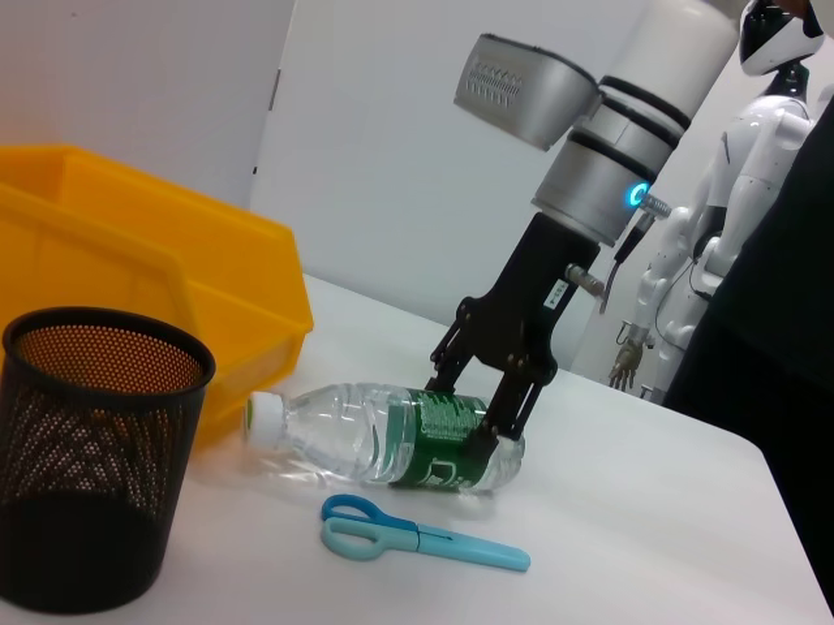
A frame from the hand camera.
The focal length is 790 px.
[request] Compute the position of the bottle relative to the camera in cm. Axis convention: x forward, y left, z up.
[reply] 47.7, 2.3, -7.0
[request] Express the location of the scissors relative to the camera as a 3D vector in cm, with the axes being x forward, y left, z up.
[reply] 44.0, 1.1, -12.0
